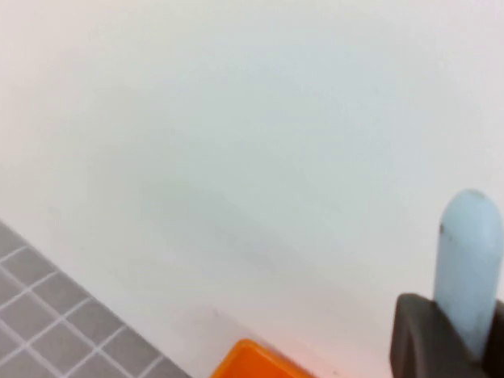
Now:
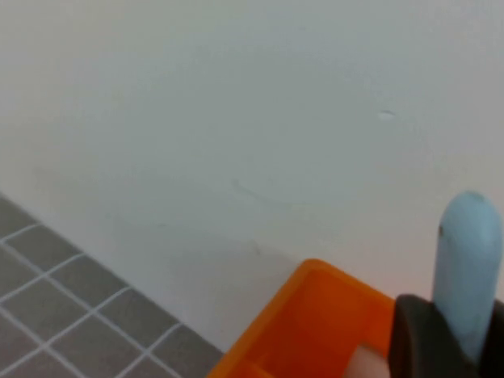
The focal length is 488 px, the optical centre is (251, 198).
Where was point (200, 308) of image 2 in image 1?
[177, 349]
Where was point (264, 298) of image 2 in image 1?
[223, 348]
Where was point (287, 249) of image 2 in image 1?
[237, 317]
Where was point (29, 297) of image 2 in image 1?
[48, 347]
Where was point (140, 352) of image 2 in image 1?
out of view
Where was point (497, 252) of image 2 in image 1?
moved
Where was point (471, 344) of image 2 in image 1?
on the gripper
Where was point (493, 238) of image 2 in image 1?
moved
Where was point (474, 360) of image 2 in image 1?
on the gripper
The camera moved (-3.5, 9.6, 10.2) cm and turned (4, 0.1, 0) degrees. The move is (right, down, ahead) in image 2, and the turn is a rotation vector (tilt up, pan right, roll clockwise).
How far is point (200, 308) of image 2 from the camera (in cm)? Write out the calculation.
Same point in image 1: (177, 349)
Lens distortion: small
Corrected for the turn = (177, 349) rotated by (-4, -0.1, 0) degrees = (174, 387)
Disparity in y = 387 - 308 = 79 px
Pixels from centre = 387 - 198 = 189 px
Depth = (focal length · move down - pixels from centre · move ahead) / disparity = (488 · 9.6 - 189 · 10.2) / 79 = (4684.8 - 1927.8) / 79 = 2757 / 79 = 34.9 cm
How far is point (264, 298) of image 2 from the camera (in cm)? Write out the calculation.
Same point in image 1: (223, 348)
Lens distortion: small
Corrected for the turn = (223, 348) rotated by (-4, -0.1, 0) degrees = (221, 386)
Disparity in y = 386 - 298 = 88 px
Pixels from centre = 386 - 198 = 188 px
Depth = (focal length · move down - pixels from centre · move ahead) / disparity = (488 · 9.6 - 188 · 10.2) / 88 = (4684.8 - 1917.6) / 88 = 2767.2 / 88 = 31.4 cm
